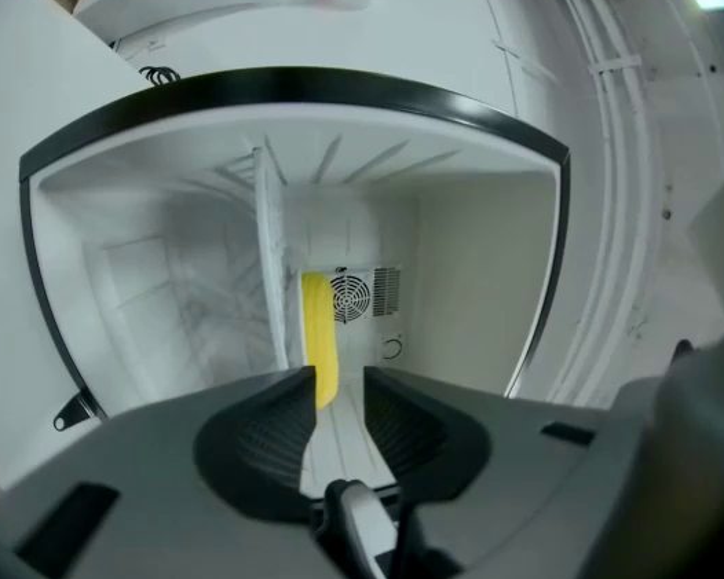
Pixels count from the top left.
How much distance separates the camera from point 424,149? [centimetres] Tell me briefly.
The z-distance from the camera to point 424,149 is 11.8 cm.
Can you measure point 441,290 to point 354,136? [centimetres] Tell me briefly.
The actual distance between point 441,290 and point 354,136 is close to 26.4 cm.
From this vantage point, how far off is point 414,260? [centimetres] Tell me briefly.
The estimated depth of point 414,260 from the camera is 35.5 cm.
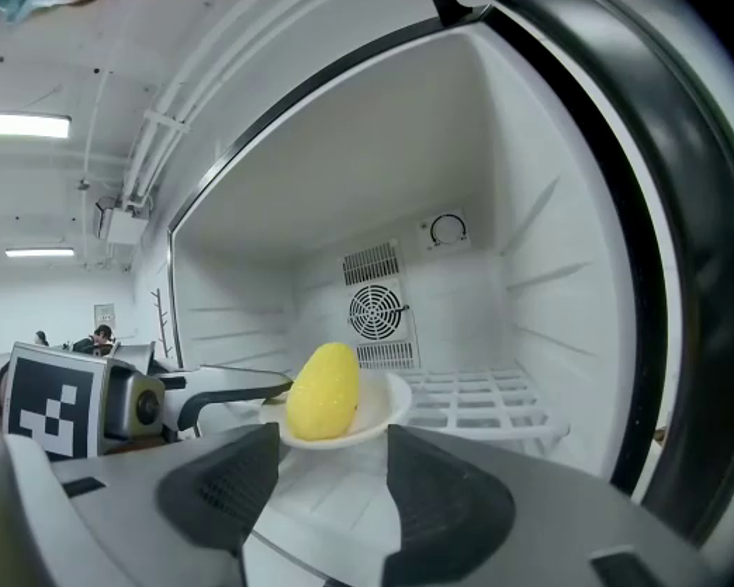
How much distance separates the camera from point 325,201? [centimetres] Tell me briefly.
The z-distance from the camera to point 325,201 is 24.6 cm.
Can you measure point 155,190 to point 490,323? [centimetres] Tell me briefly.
The actual distance between point 155,190 and point 490,323 is close to 390.6 cm.
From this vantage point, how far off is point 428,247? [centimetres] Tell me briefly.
The estimated depth of point 428,247 from the camera is 29.6 cm.
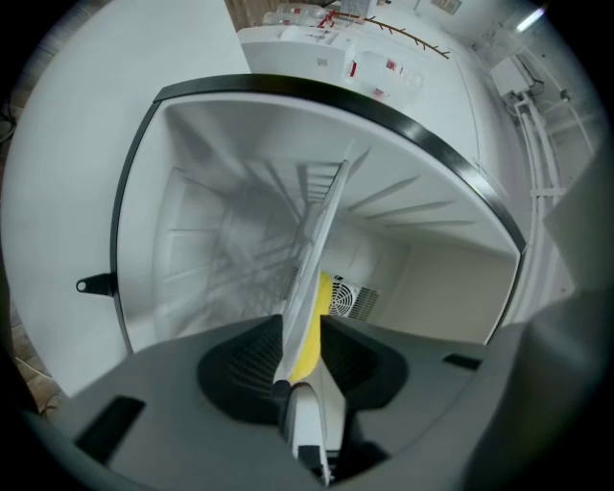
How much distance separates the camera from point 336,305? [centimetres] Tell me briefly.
The z-distance from the camera to point 336,305 is 27.8 cm.
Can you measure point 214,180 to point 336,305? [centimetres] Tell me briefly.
The actual distance between point 214,180 and point 336,305 is close to 30.6 cm.
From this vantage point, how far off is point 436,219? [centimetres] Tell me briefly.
The estimated depth of point 436,219 from the camera is 12.5 cm.
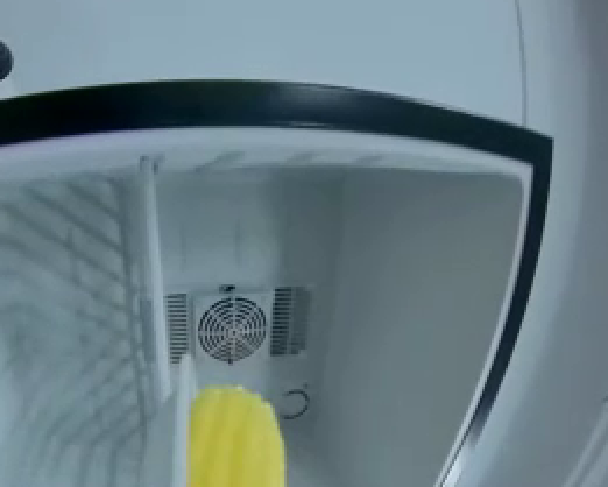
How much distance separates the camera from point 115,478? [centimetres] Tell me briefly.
The z-distance from the camera to point 115,478 is 31.6 cm.
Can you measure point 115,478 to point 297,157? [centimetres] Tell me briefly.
The actual distance between point 115,478 and point 297,157 is close to 40.6 cm.
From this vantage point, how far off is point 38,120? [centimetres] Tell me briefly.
The estimated depth of point 38,120 from the camera is 12.5 cm.
